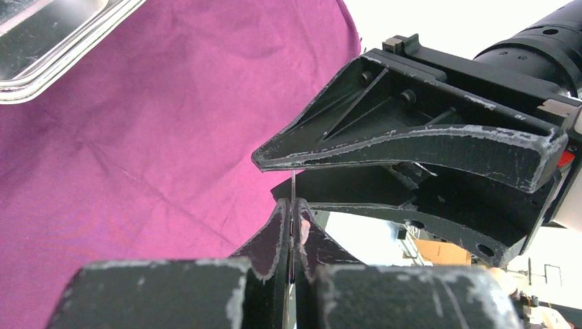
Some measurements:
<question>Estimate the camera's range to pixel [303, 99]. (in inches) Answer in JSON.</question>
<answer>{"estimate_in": 20.3}</answer>
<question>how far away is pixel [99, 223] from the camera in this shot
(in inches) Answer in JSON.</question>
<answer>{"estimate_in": 10.2}</answer>
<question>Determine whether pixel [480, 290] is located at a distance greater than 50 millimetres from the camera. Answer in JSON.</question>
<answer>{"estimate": false}</answer>
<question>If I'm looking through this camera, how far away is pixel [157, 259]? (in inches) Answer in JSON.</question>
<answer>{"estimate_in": 11.9}</answer>
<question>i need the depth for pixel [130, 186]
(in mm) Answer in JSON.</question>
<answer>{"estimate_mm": 282}</answer>
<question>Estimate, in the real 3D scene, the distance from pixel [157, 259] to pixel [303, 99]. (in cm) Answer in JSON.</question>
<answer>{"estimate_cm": 33.7}</answer>
